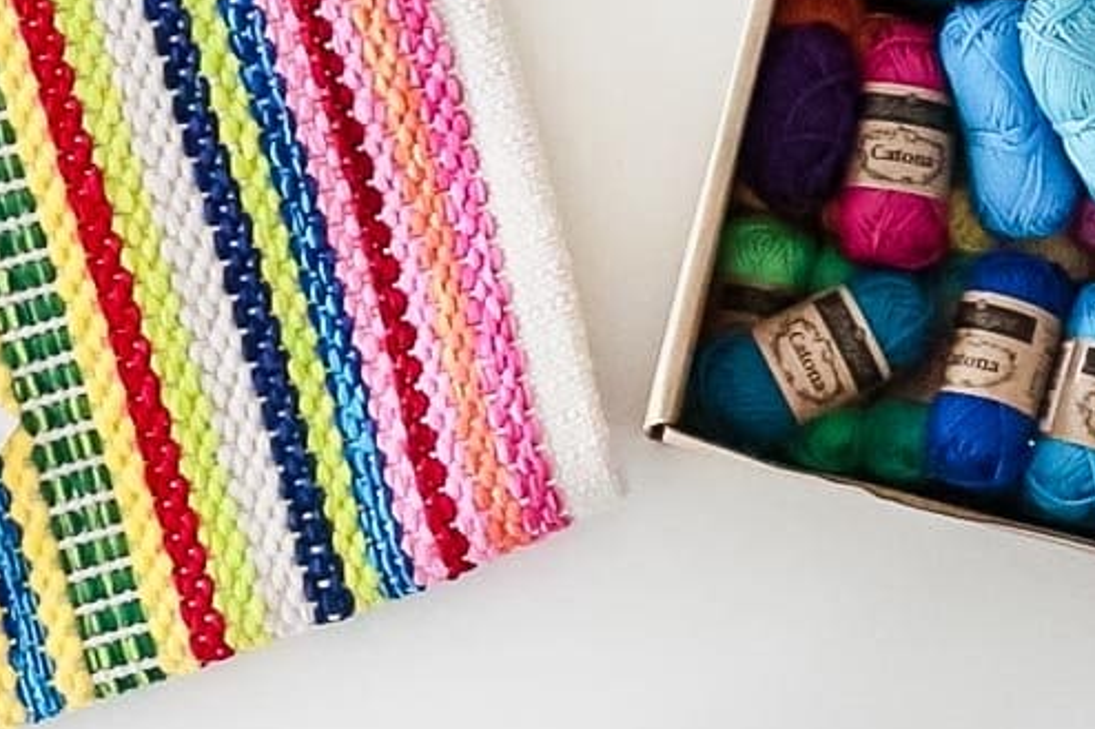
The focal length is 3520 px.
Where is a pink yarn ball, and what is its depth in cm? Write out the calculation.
Pixel: (898, 153)
Endpoints: (892, 267), (907, 18)
Apparent span = √((907 - 892)² + (267 - 18)²) = 249 px
Actual span ≈ 8.2 cm
Depth = focal length × actual span / apparent span = 3520 × 8.2 / 249 = 115.9 cm
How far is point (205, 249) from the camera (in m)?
1.182
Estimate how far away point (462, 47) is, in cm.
118.6
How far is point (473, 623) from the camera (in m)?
1.206
